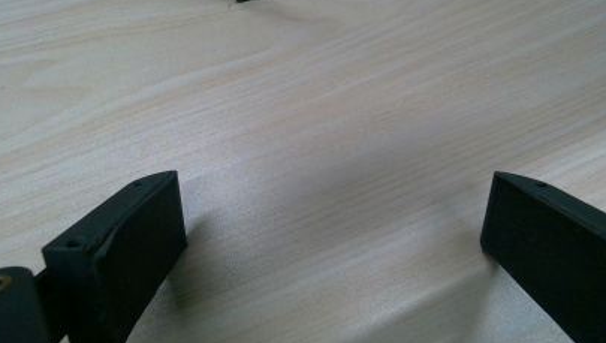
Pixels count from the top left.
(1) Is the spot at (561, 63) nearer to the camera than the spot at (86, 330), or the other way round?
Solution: spot at (86, 330)
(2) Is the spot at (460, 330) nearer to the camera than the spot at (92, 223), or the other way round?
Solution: spot at (92, 223)
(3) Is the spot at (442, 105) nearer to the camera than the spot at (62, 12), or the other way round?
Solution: spot at (442, 105)
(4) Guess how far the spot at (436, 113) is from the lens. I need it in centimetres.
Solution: 15.2
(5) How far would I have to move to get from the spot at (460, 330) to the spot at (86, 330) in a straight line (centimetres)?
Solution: 10.9
